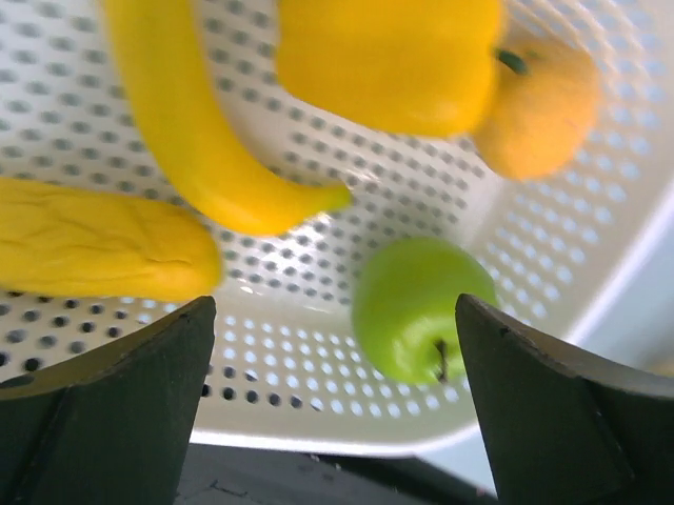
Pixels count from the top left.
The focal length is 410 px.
Give the depth of the spot at pixel <52, 255> relative to the camera. Report lengths in centimetres. No need to be exact. Digits only. 17
Which is nearer to us in this shot, the basket at <590, 242> or the spot at pixel <435, 188>? basket at <590, 242>
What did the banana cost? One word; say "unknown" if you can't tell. Unknown
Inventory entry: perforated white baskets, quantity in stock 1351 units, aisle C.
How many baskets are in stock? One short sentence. There are 1351 units in stock.
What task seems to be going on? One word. Picking
Range to the spot at pixel <553, 440> (centimetres)? No need to be exact. Digits only. 8
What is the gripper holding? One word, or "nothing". Nothing
Tell me the distance between the basket at <590, 242> and the spot at pixel <553, 440>. Report lengths in centimetres. No need to be exact. Digits only. 16
